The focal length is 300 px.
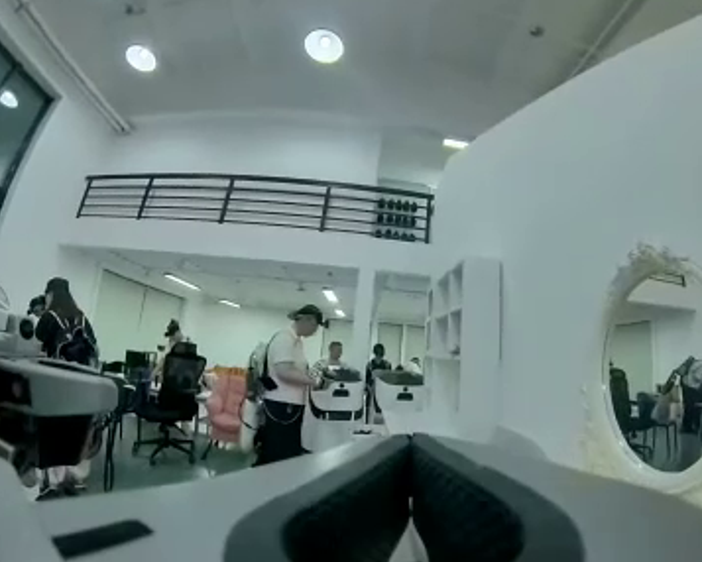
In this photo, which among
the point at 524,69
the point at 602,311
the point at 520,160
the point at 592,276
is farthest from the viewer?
the point at 524,69

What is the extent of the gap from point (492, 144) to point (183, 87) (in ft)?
17.266

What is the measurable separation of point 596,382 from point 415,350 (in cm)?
481.7

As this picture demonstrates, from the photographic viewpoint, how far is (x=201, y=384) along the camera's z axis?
10.386 ft

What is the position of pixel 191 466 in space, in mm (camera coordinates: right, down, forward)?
(-1547, 1682, 2408)

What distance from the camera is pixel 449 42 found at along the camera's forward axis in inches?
143.06

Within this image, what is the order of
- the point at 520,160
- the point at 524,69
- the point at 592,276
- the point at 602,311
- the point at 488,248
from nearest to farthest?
the point at 602,311
the point at 592,276
the point at 520,160
the point at 488,248
the point at 524,69

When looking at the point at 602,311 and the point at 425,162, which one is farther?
the point at 425,162

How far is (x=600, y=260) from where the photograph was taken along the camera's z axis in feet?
2.723

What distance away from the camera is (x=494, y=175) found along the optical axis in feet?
6.389

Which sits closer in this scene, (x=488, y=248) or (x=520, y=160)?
(x=520, y=160)

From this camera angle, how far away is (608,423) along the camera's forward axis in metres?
0.653

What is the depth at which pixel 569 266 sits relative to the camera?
101.6 centimetres

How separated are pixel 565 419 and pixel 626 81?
1340mm

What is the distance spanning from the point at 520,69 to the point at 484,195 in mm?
3661

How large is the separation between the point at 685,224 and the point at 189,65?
20.770ft

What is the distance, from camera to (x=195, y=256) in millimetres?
4102

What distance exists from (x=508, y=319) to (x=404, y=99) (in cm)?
445.9

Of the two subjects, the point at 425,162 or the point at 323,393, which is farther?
the point at 425,162

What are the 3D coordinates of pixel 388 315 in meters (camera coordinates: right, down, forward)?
(0.682, 0.640, 5.441)

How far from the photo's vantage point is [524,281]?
54.81 inches

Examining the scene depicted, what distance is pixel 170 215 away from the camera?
4181mm

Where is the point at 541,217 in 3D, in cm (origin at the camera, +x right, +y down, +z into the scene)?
(93.4, -33.2, 126.4)
